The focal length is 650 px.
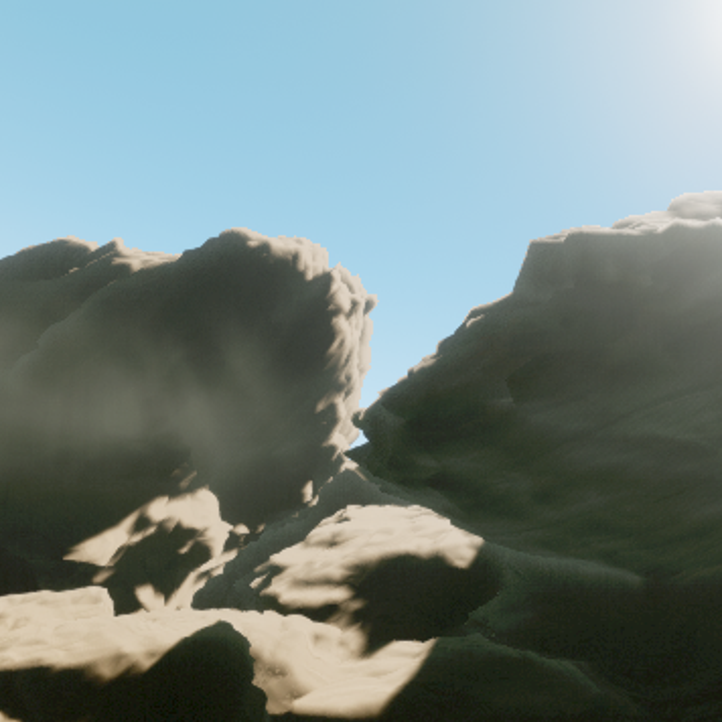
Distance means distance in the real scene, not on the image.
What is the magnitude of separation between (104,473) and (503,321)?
2957cm

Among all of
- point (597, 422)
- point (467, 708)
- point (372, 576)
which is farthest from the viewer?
point (372, 576)

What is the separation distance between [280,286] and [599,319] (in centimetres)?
3642

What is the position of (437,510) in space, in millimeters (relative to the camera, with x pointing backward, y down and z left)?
(-19585, 4450, -2362)

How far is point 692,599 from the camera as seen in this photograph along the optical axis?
20.9 m

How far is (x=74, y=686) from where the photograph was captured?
50.1 ft

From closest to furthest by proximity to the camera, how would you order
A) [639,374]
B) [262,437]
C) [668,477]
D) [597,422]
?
[639,374], [597,422], [668,477], [262,437]

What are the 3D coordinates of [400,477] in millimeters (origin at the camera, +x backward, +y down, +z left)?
(-17531, 3101, -1133)

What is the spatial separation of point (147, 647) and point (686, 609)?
54.3 ft

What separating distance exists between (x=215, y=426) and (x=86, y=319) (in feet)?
36.0

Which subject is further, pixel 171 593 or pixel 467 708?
pixel 171 593

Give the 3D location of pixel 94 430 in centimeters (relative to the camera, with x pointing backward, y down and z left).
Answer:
(-4108, 413, 1585)

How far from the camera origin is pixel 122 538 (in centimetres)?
3609

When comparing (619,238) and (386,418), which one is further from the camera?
(386,418)

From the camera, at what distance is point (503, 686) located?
2633 cm

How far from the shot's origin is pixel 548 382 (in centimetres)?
1417

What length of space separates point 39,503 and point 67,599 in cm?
1930

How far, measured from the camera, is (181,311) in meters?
42.8

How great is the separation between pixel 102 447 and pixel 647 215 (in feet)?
106

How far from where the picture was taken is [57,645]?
16.1 metres

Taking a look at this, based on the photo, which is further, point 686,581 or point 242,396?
point 242,396

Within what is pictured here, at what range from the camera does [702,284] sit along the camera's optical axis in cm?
1357

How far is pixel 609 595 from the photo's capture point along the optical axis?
22118 mm
